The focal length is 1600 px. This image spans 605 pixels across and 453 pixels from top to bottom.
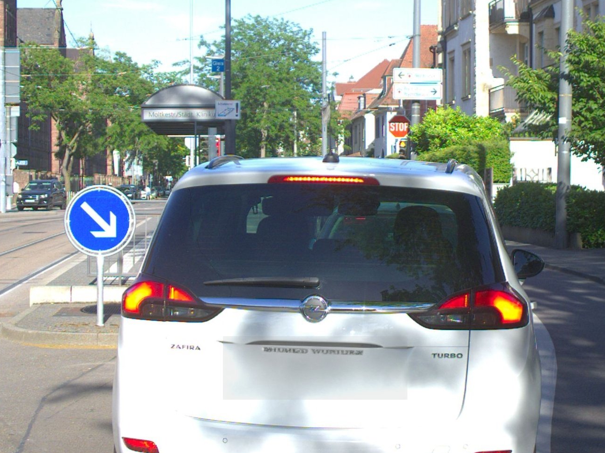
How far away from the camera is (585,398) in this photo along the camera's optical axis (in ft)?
38.7

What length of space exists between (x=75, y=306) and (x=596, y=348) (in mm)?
5692

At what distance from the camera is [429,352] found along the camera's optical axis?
620 cm

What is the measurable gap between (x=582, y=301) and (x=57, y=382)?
1038cm

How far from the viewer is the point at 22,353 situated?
1447 centimetres

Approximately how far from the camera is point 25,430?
9.74 m

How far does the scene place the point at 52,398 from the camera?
1126 cm

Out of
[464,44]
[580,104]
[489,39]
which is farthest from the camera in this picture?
[464,44]

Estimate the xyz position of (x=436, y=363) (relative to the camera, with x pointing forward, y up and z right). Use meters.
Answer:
(6.26, -0.53, 0.52)

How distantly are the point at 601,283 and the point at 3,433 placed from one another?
660 inches

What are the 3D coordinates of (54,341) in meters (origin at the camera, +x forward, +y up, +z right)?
(14.62, -1.04, -2.26)

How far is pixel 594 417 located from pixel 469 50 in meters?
62.3

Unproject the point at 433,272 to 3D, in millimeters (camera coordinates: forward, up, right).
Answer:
(6486, -185, 531)

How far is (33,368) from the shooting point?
42.6 feet

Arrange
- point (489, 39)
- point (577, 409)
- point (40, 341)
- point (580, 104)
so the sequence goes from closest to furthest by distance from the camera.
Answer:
point (577, 409) → point (40, 341) → point (580, 104) → point (489, 39)

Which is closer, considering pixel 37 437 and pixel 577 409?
pixel 37 437

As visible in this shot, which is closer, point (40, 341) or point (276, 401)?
point (276, 401)

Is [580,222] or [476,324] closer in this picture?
[476,324]

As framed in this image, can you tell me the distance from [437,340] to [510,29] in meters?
60.8

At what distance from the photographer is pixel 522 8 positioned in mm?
63499

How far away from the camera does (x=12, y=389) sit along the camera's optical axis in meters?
11.6

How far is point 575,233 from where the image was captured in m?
34.5

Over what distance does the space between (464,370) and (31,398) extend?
5.77 meters
